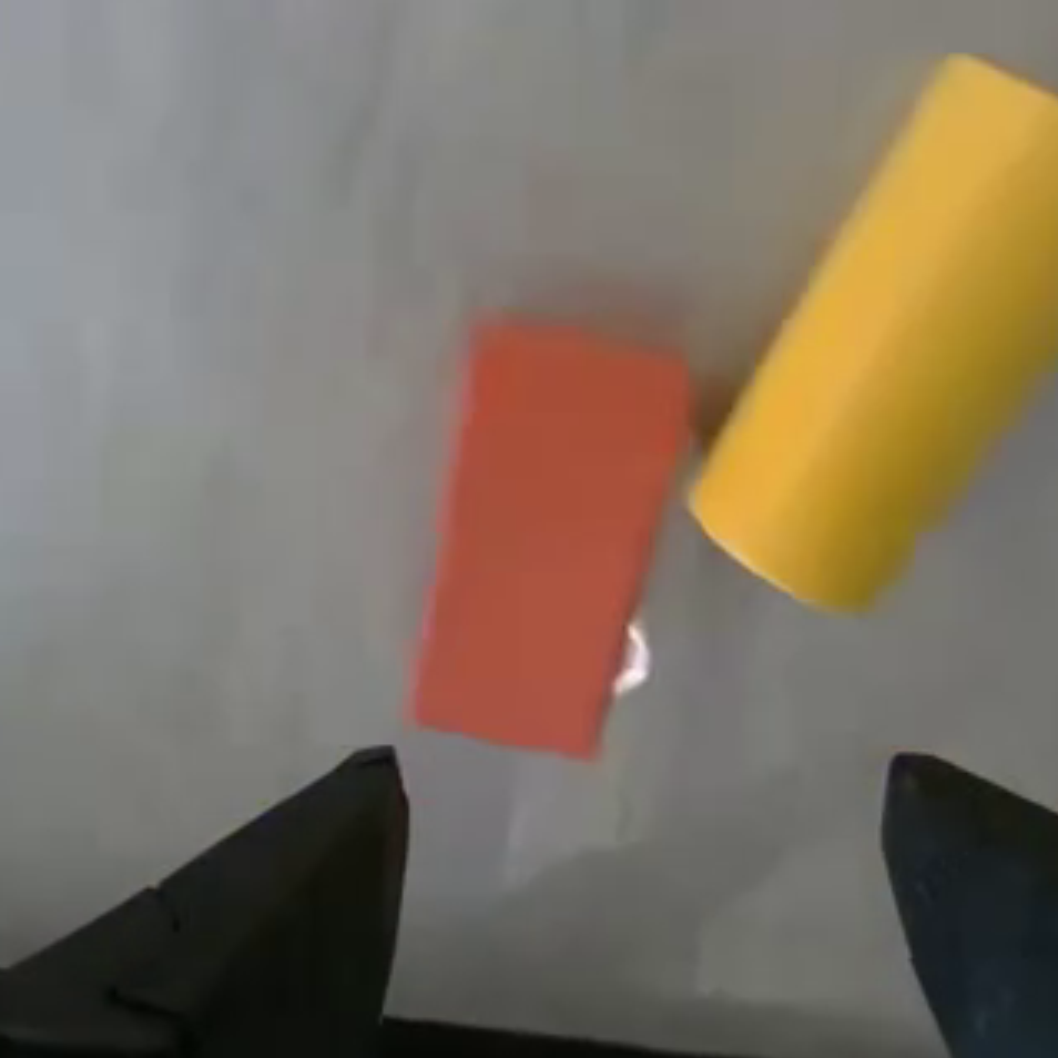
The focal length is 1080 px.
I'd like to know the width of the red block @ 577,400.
0.028 m
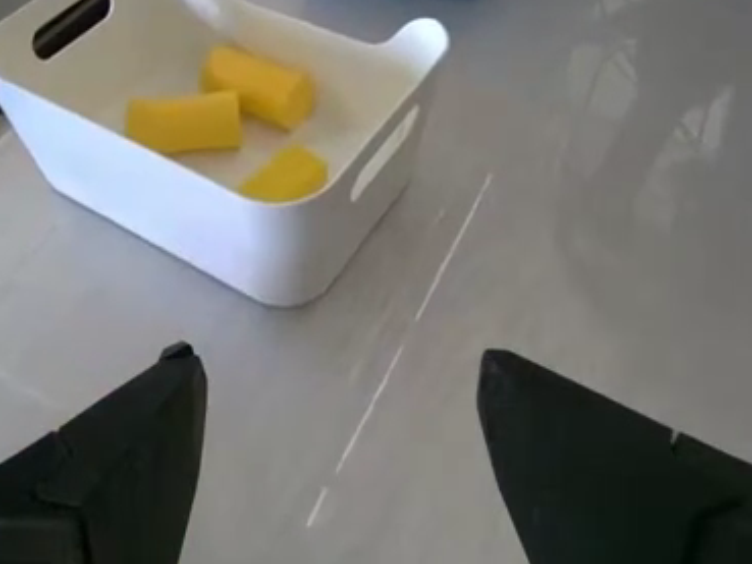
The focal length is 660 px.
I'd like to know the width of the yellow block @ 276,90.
0.030 m
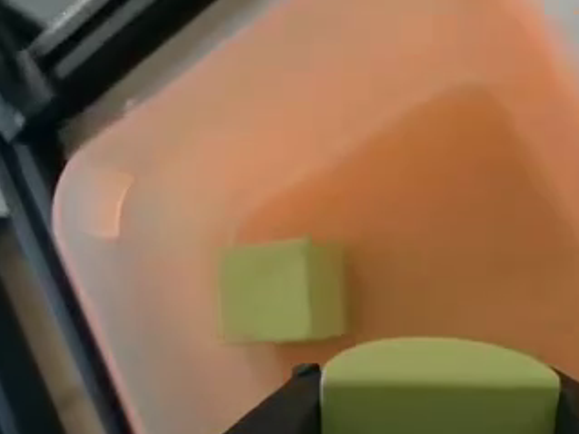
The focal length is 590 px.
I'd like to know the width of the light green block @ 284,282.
0.041 m
